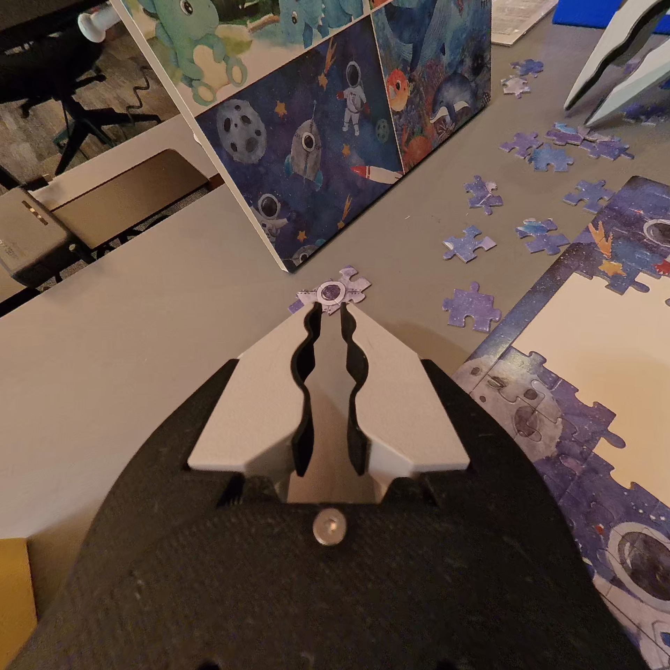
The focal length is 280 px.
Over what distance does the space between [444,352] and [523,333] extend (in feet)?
0.18

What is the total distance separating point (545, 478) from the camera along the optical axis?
14.9cm

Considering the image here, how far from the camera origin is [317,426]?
0.17m

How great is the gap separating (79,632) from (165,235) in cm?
29.7

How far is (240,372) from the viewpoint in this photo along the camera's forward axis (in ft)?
0.30

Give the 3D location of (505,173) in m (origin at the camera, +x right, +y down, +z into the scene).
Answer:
(0.156, -0.147, 0.257)

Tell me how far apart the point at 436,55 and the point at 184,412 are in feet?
1.10

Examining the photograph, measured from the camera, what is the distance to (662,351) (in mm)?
171

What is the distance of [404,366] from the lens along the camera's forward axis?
9.3cm

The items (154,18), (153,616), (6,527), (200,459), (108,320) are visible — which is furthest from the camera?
(108,320)

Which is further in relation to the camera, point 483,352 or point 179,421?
point 483,352

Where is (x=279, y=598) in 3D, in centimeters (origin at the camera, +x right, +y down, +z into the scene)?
(-0.8, 3.9, 4.2)

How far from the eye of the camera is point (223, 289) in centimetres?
23.2

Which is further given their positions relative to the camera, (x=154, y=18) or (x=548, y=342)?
(x=548, y=342)

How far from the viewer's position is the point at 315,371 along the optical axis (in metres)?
0.19

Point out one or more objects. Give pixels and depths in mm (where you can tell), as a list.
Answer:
- small purple scrap (293, 307)
- table (180, 309): 228 mm
- puzzle board (537, 290): 200 mm
- upright picture box (325, 145): 208 mm

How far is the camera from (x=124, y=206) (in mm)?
298

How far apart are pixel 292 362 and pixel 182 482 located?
45mm
